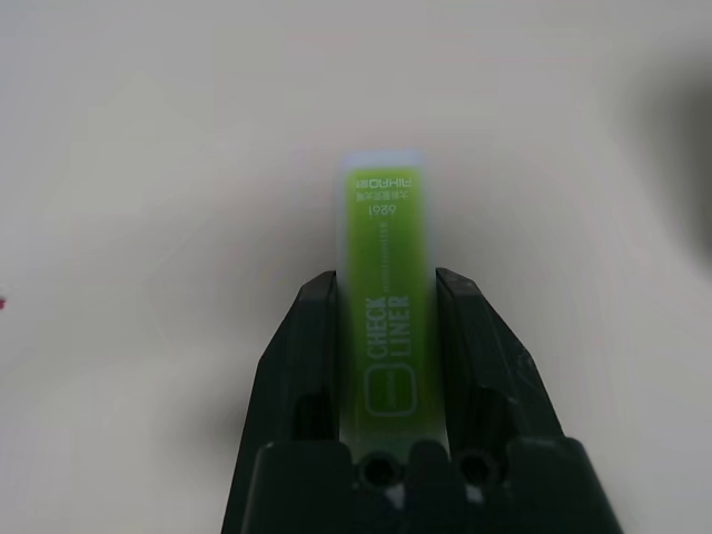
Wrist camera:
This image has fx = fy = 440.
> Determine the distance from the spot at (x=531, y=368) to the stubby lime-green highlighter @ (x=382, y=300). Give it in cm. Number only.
3.6
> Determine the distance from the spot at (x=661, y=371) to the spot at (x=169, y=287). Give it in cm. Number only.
13.2
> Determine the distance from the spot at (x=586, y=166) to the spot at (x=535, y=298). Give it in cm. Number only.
4.4
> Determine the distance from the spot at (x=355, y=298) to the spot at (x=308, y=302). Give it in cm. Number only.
1.2
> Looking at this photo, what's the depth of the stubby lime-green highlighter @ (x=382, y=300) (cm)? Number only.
10.4
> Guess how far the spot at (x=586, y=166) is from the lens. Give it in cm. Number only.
12.8
